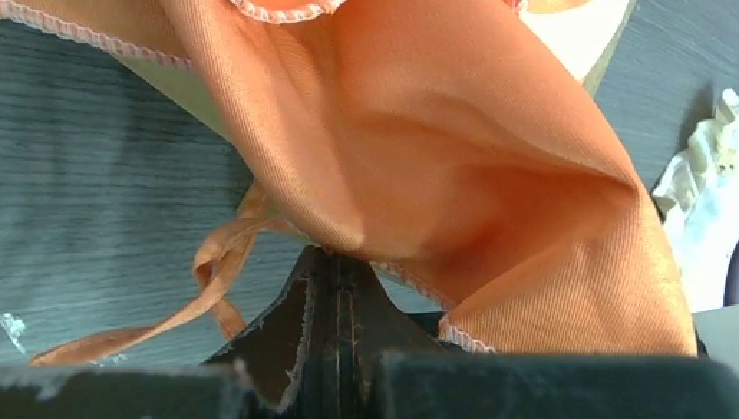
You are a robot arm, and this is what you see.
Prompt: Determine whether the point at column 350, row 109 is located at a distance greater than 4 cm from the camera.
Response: Yes

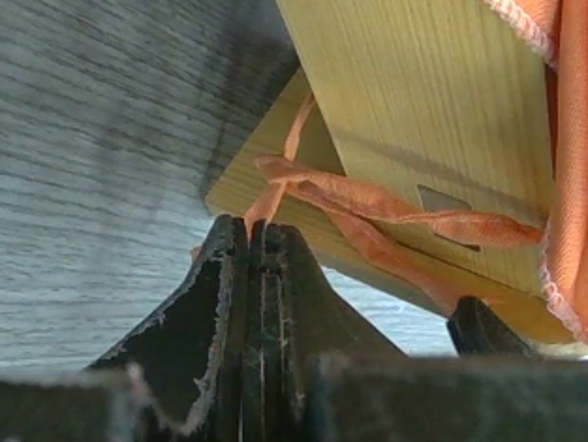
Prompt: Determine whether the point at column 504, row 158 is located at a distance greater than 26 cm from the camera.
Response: No

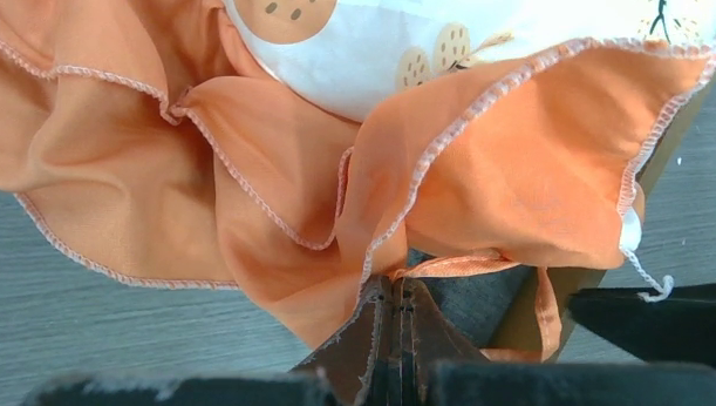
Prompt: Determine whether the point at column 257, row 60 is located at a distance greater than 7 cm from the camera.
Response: Yes

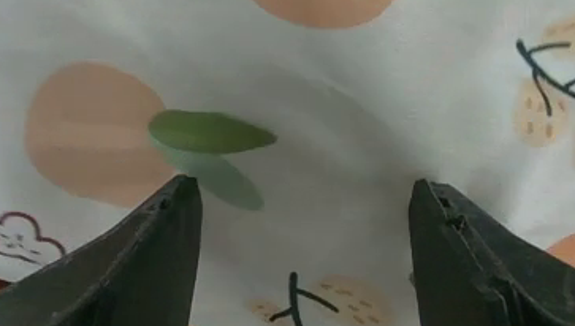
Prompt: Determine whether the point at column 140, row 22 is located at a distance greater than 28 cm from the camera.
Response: No

